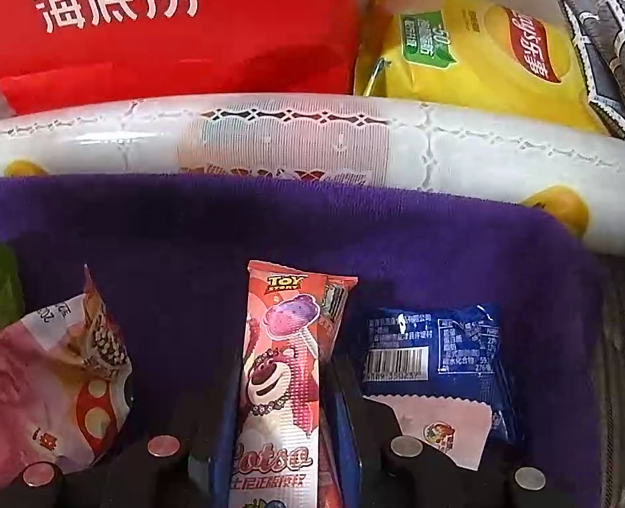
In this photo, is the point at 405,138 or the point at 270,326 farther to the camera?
the point at 405,138

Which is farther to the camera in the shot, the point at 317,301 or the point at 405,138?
the point at 405,138

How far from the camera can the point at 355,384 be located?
0.101 m

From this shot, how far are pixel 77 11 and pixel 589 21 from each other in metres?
0.281

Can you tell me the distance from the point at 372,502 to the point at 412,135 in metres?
0.127

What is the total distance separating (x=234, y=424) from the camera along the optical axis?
92 mm

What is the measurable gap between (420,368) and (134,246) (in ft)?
0.425

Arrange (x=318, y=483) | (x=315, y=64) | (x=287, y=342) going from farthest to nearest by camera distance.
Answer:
(x=315, y=64) > (x=287, y=342) > (x=318, y=483)

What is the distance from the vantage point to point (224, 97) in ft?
0.522

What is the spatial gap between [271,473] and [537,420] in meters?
0.095

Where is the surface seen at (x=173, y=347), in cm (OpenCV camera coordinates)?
(-5.5, 3.7, 15.3)

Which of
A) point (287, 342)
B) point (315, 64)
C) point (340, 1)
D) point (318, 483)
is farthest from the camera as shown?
point (315, 64)

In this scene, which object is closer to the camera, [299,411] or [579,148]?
[299,411]

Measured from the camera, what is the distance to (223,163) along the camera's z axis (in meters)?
0.156

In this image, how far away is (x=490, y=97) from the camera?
0.180 m

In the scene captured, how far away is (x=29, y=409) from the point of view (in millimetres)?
95

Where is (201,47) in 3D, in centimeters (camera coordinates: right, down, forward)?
(-5.0, -9.6, 16.9)

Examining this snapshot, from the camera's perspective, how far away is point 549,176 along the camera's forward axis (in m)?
0.147

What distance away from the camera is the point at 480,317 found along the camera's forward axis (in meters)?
0.140

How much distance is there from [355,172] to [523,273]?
0.246 ft

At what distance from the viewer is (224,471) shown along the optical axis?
0.254 ft

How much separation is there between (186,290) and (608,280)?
207 mm

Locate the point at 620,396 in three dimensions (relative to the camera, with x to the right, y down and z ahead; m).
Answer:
(0.146, 0.065, 0.144)
